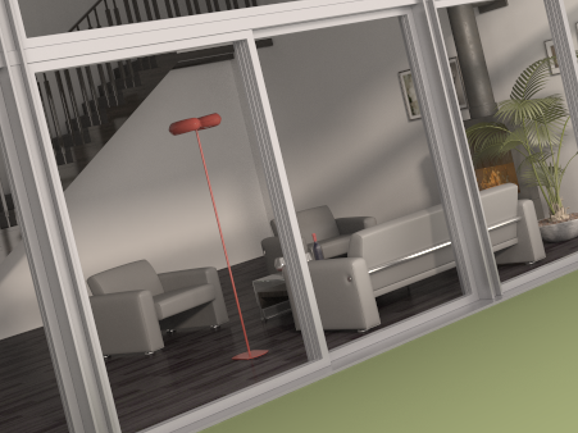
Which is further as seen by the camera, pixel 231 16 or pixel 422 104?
pixel 422 104

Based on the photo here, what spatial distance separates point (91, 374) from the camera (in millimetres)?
6269

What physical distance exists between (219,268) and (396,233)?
679cm

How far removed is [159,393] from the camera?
308 inches

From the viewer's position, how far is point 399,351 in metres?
7.31

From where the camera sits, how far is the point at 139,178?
1435cm

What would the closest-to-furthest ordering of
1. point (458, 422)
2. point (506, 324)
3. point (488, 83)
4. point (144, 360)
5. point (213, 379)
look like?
point (458, 422)
point (506, 324)
point (213, 379)
point (144, 360)
point (488, 83)

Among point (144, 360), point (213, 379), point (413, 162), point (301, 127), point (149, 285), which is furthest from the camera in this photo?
point (301, 127)

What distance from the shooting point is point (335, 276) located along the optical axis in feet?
27.1

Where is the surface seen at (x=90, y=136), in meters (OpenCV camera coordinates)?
(-2.25, -0.91, 12.86)

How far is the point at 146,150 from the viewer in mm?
14457

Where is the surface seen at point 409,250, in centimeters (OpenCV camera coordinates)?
(91, 25, 857)

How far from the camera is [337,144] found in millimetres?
14083

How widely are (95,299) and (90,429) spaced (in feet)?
11.9

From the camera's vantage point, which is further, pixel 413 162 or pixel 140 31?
pixel 413 162

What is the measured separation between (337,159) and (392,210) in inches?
41.6

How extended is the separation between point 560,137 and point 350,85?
3088mm

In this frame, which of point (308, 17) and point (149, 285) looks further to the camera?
point (149, 285)

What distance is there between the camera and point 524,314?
7.51 meters

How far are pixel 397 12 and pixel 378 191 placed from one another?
577 cm

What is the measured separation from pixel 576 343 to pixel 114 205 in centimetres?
863

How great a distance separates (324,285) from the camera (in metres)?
8.39

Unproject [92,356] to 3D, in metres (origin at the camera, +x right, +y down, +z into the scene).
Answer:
(-1.07, 0.76, 6.26)
